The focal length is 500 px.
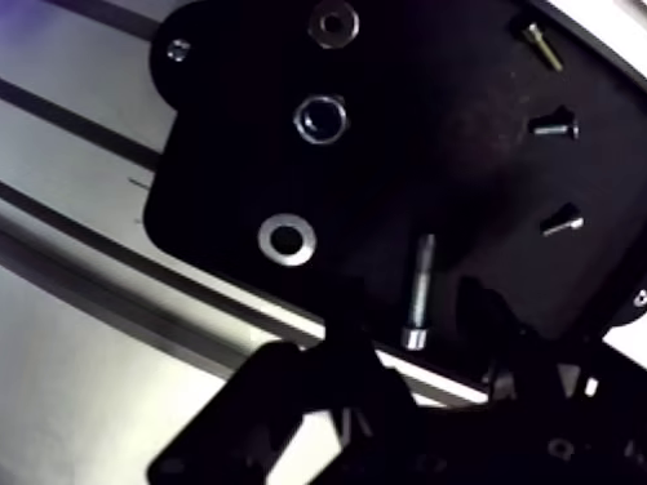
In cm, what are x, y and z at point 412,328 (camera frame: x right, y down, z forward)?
(3.7, 3.6, 20.2)

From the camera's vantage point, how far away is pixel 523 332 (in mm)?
134

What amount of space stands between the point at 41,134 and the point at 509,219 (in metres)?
0.20

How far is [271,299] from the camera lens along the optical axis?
19.9 cm

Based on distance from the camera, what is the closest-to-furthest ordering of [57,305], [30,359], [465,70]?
1. [465,70]
2. [57,305]
3. [30,359]

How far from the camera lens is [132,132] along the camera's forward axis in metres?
0.19

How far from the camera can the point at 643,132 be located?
0.17m

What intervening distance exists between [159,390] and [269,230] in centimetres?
10.8

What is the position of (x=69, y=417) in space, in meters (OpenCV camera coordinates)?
(-0.152, 0.104, 0.255)

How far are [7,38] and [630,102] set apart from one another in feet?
0.86

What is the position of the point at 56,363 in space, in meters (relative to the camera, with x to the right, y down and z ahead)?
(-0.145, 0.065, 0.235)

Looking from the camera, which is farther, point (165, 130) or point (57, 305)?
point (57, 305)

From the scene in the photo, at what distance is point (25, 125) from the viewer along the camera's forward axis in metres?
0.19

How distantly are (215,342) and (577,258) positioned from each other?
174 millimetres

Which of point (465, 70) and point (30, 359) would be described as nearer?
point (465, 70)

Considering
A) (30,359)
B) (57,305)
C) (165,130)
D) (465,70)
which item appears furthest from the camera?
(30,359)

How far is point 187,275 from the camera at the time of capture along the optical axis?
0.722 feet

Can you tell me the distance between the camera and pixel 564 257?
0.20 meters

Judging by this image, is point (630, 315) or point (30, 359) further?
point (30, 359)

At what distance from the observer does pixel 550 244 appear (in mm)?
193

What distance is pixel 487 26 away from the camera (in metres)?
0.16

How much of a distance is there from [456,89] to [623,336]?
15.4 cm

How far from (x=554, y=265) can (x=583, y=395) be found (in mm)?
83
